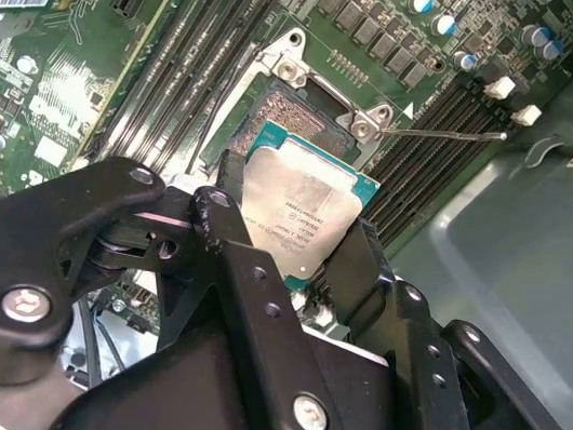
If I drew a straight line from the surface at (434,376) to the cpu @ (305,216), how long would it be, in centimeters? approx 7.1 cm
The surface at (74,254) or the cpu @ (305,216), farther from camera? The cpu @ (305,216) is deeper.
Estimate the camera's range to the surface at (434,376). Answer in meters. Depth: 0.087 m.
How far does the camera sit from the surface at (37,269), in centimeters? I'd estimate 6.4 cm.
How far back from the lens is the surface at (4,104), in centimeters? Maybe 20.0 cm.
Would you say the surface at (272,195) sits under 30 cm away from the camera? yep
